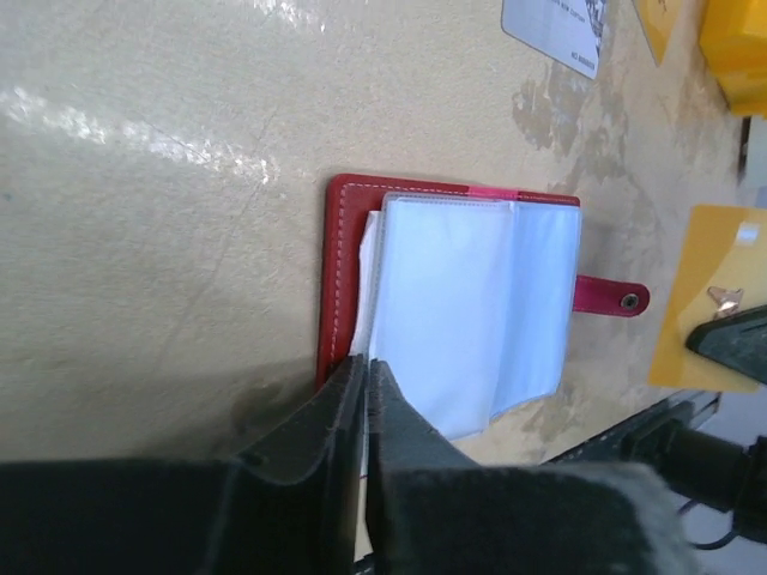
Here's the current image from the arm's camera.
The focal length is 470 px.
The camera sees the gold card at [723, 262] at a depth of 19.9 centimetres.
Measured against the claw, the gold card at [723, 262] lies right.
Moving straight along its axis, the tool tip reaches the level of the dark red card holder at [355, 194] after 2.9 centimetres.
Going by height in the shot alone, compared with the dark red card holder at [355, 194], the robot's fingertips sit lower.
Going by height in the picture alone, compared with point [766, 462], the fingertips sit higher.
